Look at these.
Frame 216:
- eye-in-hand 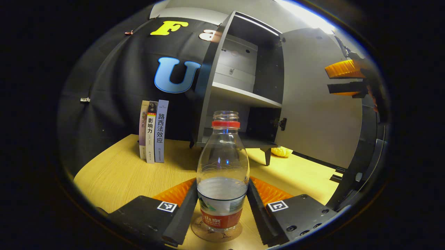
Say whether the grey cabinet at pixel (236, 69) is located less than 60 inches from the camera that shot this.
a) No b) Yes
b
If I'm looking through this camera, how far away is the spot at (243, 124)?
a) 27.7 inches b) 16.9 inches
a
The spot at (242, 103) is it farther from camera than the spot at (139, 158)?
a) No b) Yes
b
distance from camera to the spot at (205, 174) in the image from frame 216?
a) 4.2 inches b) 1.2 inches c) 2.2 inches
a
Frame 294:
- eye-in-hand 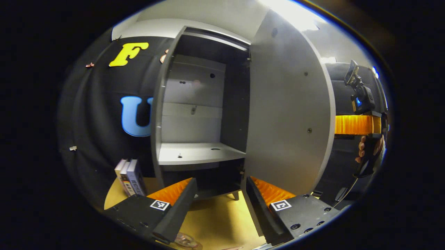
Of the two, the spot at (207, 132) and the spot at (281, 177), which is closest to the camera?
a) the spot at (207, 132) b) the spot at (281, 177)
b
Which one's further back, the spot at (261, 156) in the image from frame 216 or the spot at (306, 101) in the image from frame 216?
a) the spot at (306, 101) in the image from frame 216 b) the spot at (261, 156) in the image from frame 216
b
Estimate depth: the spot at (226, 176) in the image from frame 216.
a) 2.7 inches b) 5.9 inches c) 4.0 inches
c
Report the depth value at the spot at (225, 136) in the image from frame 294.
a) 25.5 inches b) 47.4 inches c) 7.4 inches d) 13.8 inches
a
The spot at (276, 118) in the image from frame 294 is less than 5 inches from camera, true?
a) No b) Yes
a
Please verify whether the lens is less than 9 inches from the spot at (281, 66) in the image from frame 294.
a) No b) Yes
a
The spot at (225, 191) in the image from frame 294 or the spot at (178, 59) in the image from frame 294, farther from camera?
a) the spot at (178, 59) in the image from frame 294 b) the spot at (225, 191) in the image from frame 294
a
